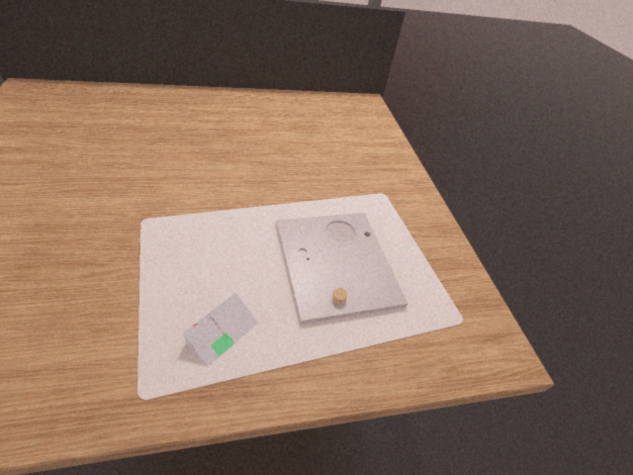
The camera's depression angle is 47 degrees.
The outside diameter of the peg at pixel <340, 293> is 2.2 centimetres.
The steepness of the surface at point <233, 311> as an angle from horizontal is 31 degrees.
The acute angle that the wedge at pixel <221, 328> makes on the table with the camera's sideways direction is 50 degrees.
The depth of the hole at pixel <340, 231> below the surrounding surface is 0.4 centimetres.
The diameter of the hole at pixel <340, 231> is 5.4 centimetres.
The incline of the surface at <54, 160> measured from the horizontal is 0 degrees.
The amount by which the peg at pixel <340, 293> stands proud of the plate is 1.2 centimetres.
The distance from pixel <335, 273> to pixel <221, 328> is 19.5 centimetres.
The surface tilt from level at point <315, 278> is 0 degrees.
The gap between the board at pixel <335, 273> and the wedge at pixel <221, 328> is 5.8 centimetres.
